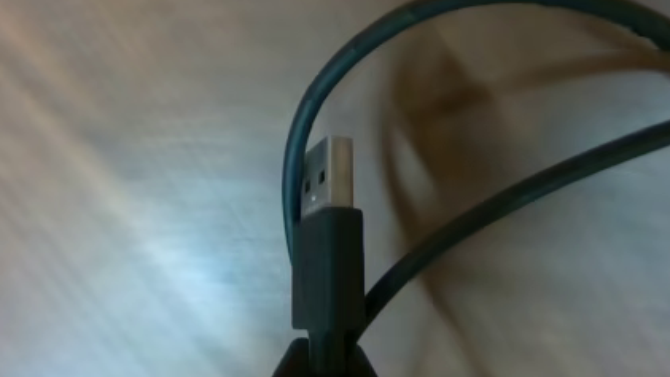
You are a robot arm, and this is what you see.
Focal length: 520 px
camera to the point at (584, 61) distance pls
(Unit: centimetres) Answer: 10.1 cm
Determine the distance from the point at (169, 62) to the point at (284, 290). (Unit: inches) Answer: 2.4 in
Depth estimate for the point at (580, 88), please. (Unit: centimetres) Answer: 10.2 cm
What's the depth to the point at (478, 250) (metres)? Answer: 0.115 m
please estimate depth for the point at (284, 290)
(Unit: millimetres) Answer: 129 mm
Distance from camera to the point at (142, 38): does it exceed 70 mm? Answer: Yes
